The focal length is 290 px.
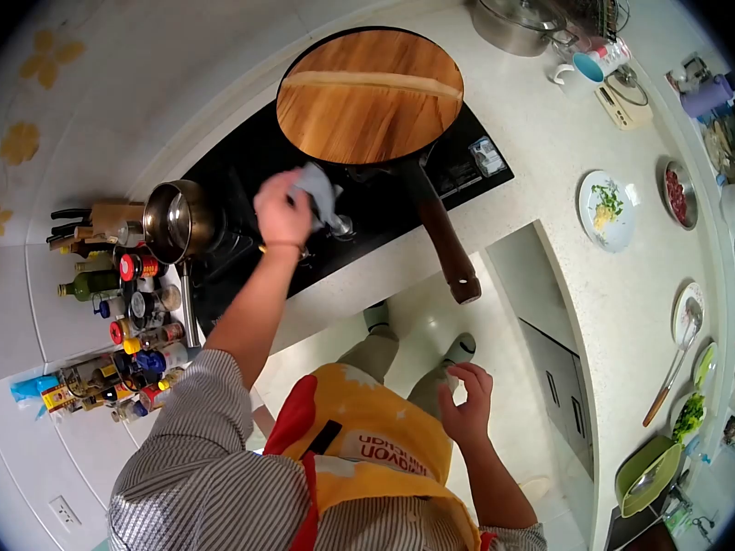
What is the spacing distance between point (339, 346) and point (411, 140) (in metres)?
1.184

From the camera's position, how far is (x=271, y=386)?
1.516 metres

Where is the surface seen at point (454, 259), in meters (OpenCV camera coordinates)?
(0.096, -0.019, 0.303)

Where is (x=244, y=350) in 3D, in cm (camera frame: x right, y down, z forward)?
(-17.3, 10.3, 36.2)

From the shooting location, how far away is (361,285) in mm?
539

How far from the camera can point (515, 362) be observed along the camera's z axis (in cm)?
128.0

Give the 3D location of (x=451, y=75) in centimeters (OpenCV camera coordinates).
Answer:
(13.0, -31.1, 34.5)

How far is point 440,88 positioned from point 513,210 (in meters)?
0.277

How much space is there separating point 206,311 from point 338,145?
1.819 ft

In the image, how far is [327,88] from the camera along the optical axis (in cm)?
38.4

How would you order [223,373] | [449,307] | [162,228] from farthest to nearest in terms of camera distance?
[449,307] > [162,228] > [223,373]

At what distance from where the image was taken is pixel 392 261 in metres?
0.531

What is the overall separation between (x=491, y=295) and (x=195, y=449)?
138.0 cm

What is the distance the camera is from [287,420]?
567 millimetres

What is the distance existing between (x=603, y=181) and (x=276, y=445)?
3.061ft

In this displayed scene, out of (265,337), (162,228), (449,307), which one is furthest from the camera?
(449,307)

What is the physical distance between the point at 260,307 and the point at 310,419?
326 mm

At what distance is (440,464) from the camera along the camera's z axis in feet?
1.773

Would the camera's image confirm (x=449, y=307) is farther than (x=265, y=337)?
Yes

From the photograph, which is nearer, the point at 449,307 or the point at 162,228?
the point at 162,228

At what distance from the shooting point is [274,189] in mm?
431

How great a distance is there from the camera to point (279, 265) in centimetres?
41.5

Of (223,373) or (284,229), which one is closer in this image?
(223,373)
